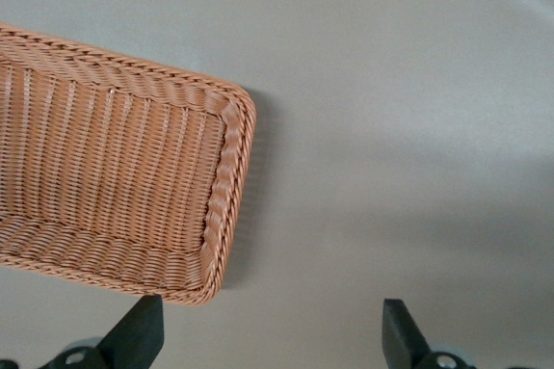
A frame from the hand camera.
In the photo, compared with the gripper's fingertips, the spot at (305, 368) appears lower.
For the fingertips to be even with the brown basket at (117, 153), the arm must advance 0.279 metres.
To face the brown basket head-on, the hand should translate 0.201 metres left and 0.066 metres up.
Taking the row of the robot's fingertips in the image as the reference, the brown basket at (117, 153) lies above it.
